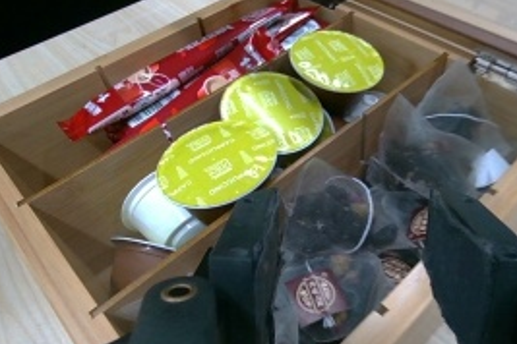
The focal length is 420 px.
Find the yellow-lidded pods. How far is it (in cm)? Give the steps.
Pixel: (281, 120)
Edges: (233, 83), (318, 134)
Apparent size = sqrt((318 - 233)**2 + (134 - 83)**2) = 99 px
True size ~ 5.2 cm
Distance = focal length * true size / apparent size = 420 * 5.2 / 99 = 22.1 cm
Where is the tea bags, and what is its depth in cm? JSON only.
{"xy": [343, 219], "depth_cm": 18.1}
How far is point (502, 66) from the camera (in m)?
0.217
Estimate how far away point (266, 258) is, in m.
0.078
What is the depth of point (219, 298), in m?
0.071
